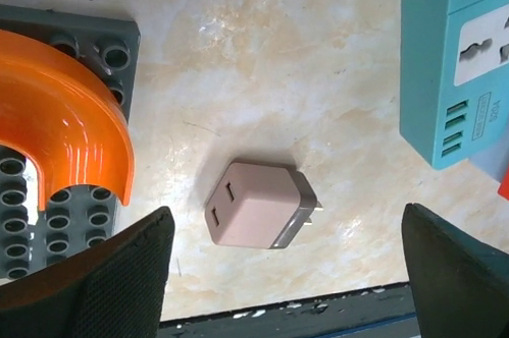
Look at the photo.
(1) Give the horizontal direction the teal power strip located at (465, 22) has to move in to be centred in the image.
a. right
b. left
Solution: b.
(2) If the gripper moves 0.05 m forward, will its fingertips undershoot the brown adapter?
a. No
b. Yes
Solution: a.
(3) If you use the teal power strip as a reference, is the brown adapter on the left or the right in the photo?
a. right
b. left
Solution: b.
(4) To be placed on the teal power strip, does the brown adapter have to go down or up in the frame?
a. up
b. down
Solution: a.
